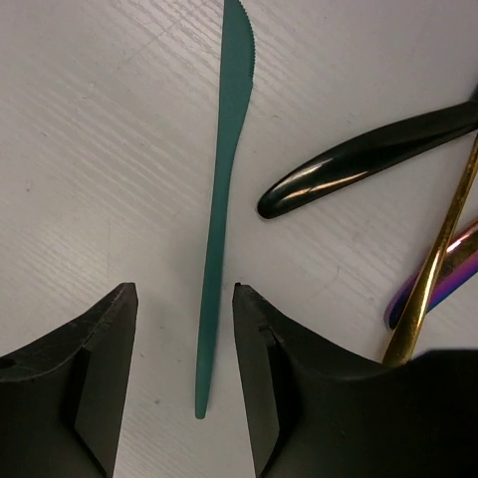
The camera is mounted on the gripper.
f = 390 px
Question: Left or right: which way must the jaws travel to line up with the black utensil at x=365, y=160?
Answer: right

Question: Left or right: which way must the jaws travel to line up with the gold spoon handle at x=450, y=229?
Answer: right

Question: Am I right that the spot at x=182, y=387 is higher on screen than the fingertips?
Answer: nope

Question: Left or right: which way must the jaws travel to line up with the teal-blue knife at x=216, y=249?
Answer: right

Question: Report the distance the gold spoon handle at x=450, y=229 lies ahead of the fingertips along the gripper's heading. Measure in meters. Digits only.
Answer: 0.028

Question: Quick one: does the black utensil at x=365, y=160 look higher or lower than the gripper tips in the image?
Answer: higher

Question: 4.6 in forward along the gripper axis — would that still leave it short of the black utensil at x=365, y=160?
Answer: nope

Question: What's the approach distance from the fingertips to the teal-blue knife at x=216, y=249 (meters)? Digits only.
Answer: 0.029

